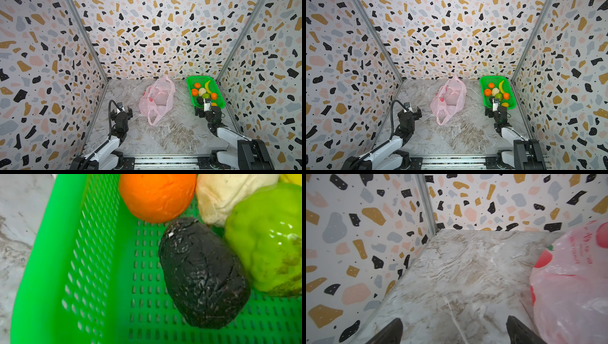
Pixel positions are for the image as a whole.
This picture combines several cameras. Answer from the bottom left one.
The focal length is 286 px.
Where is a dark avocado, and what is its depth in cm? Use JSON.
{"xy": [201, 272], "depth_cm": 18.1}
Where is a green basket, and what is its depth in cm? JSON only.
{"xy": [40, 342], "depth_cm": 11.8}
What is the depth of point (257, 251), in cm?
19.5
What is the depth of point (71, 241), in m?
0.156
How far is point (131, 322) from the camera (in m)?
0.219
